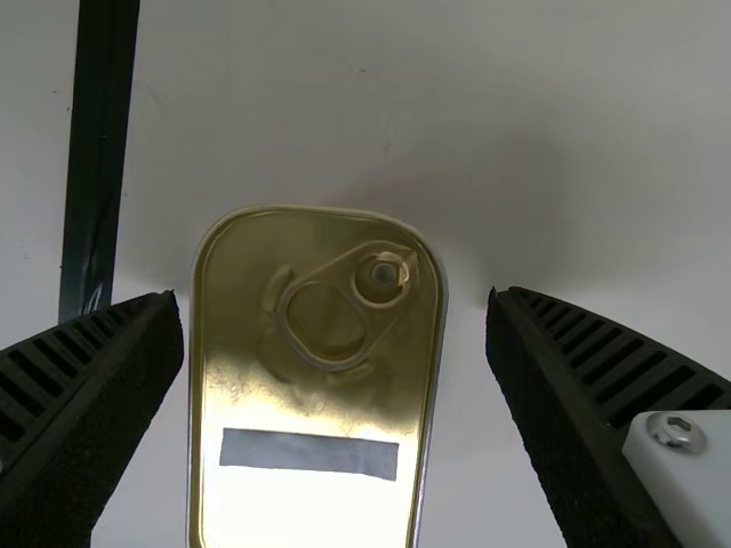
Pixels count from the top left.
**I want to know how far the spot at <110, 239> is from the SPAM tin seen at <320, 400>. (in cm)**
9.6cm or so.

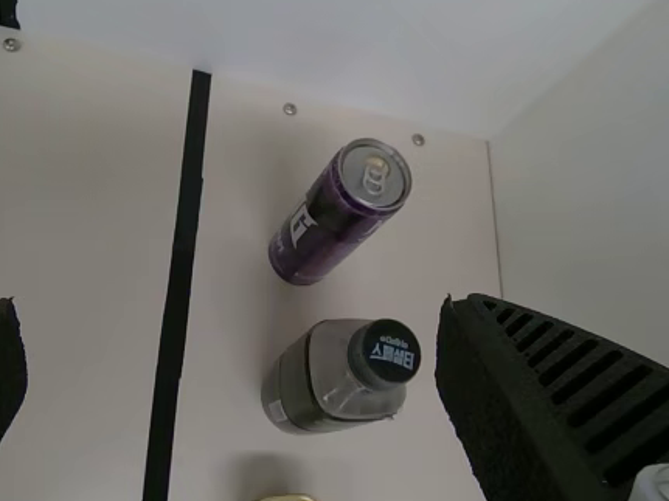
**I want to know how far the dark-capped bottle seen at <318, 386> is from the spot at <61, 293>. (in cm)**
21.8cm or so.

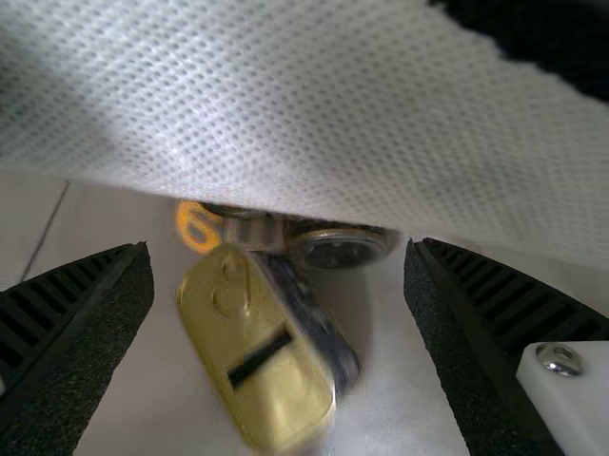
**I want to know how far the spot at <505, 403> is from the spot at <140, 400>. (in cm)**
22.3cm or so.

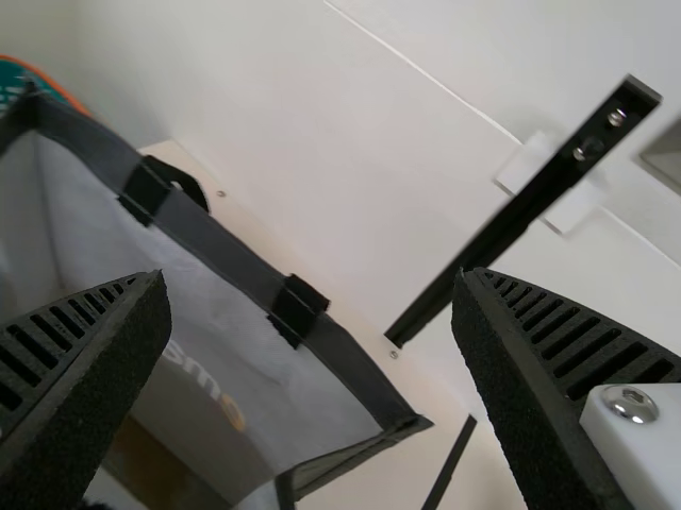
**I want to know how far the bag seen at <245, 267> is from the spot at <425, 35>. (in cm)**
41.3cm or so.

